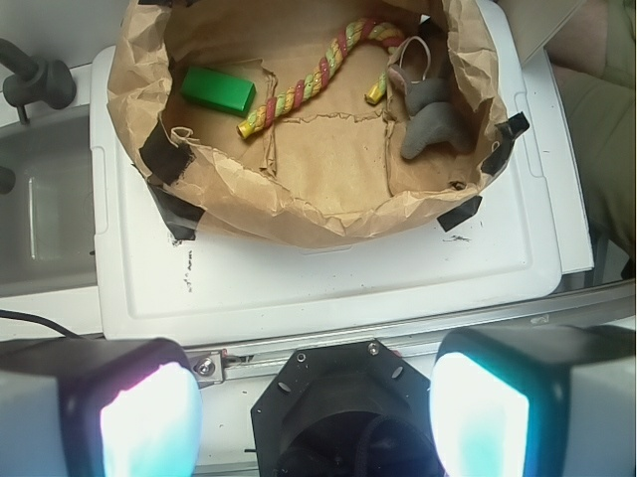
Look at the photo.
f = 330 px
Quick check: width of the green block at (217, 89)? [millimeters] 33 millimeters
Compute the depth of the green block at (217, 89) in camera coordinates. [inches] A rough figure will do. 11 inches
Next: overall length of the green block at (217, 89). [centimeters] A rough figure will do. 6 centimeters
